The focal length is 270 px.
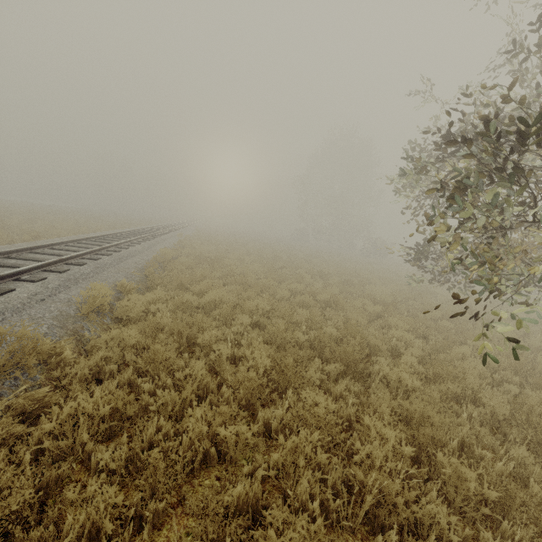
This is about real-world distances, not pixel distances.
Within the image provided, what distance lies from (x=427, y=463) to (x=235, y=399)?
9.31 ft

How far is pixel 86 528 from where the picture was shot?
85.9 inches

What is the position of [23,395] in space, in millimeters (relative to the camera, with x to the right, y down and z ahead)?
(-2989, 1497, 3270)

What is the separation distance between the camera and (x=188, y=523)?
2553 mm

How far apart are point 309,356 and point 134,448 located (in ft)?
11.2

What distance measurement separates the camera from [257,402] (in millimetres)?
4160

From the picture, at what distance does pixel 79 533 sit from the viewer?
2.16 m

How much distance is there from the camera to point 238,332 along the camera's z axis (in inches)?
259

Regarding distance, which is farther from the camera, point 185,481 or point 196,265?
point 196,265

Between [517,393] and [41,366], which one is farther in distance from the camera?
[517,393]

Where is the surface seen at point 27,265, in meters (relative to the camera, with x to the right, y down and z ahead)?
(-6.69, -0.15, 7.45)

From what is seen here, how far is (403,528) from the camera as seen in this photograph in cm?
286

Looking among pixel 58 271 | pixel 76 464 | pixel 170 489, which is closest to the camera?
pixel 170 489

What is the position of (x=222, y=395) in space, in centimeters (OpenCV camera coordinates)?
(-75, 191, 418)

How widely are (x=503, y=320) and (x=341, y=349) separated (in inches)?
393

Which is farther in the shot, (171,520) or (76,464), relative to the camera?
(76,464)

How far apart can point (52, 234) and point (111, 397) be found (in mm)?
16523

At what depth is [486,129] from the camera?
3.64 metres

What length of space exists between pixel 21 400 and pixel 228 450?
8.02 ft

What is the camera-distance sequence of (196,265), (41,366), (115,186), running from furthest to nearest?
(115,186), (196,265), (41,366)

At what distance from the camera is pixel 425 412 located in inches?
155

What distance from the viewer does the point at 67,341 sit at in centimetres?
423
